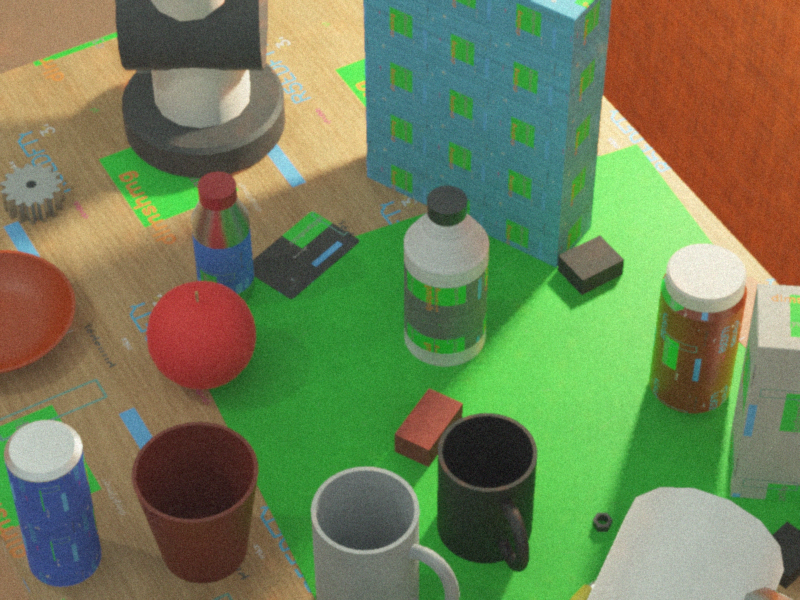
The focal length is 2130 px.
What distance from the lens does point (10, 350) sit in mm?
1685

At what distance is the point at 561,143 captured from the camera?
164.4cm

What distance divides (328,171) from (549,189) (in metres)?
0.23

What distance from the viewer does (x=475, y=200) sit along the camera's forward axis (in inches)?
68.92

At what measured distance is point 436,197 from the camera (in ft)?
5.20

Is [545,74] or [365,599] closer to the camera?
[365,599]

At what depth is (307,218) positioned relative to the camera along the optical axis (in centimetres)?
178.4

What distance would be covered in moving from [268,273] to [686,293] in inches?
14.58

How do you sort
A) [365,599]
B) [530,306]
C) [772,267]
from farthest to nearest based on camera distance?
[772,267] → [530,306] → [365,599]

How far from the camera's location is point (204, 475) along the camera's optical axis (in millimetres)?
1552

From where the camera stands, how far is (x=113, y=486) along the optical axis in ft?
5.25

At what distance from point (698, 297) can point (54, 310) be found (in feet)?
1.70

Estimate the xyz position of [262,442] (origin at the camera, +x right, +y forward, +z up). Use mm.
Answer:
(-105, 1626, -109)

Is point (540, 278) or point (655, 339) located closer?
point (655, 339)

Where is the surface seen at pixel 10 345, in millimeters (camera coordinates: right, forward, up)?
(-308, 1688, -36)

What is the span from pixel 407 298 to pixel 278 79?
30.3 centimetres

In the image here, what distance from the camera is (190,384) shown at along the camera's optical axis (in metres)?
1.63
